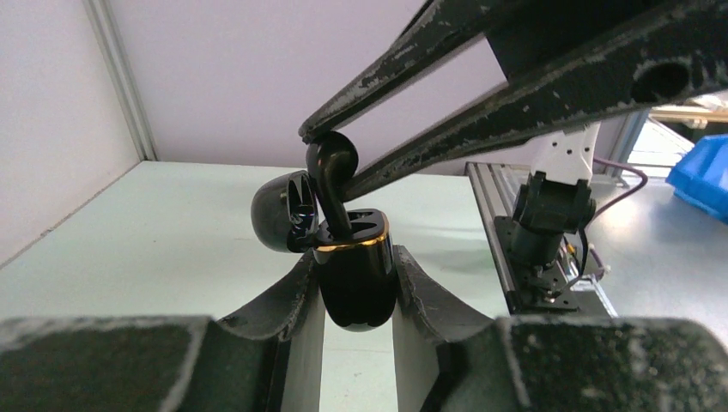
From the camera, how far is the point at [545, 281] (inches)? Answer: 19.5 inches
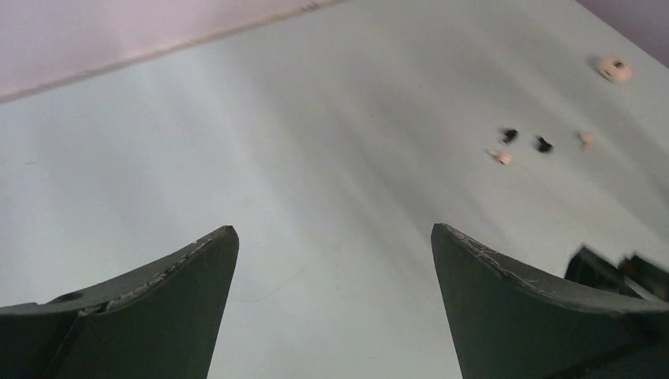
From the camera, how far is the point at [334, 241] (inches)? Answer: 16.1 inches
